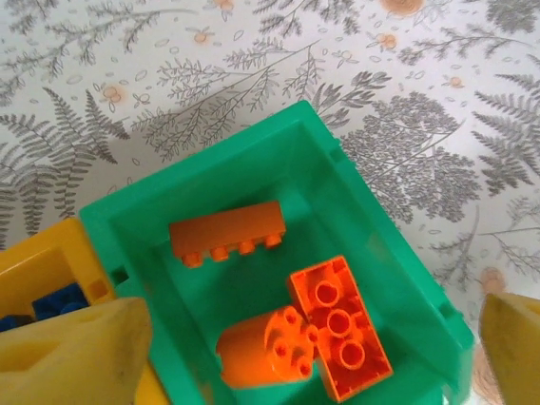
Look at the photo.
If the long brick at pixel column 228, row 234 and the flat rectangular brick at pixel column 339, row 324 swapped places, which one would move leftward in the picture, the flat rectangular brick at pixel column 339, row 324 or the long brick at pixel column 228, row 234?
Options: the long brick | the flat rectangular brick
the flat rectangular brick

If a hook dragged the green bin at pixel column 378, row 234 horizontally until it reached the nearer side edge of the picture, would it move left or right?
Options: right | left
right

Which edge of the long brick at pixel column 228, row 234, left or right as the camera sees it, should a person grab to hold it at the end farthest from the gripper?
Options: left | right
left

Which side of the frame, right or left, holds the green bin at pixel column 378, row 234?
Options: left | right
right

